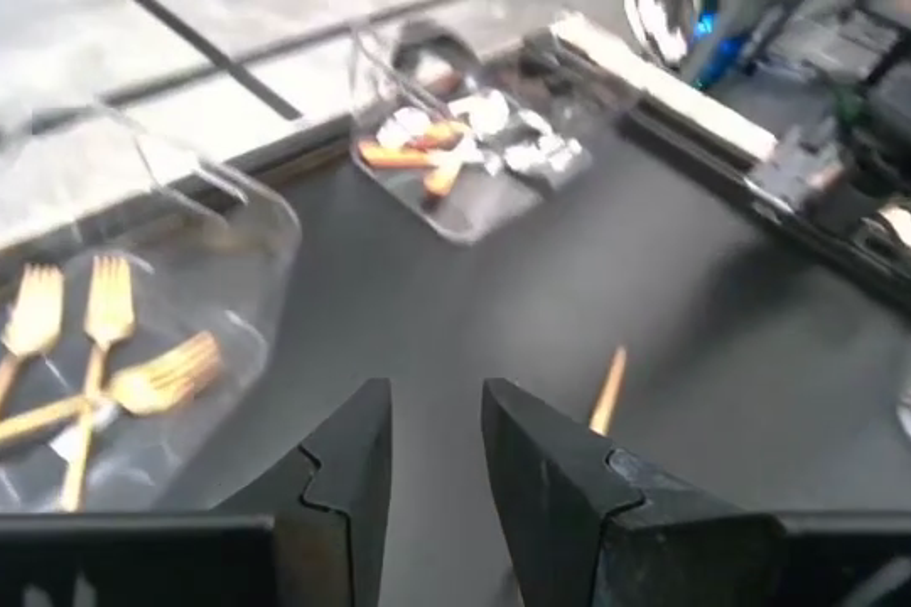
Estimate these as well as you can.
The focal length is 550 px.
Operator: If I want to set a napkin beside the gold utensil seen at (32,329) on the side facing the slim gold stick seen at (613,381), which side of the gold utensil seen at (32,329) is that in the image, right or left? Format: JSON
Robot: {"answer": "right"}
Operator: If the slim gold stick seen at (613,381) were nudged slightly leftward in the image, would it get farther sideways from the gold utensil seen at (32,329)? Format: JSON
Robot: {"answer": "no"}
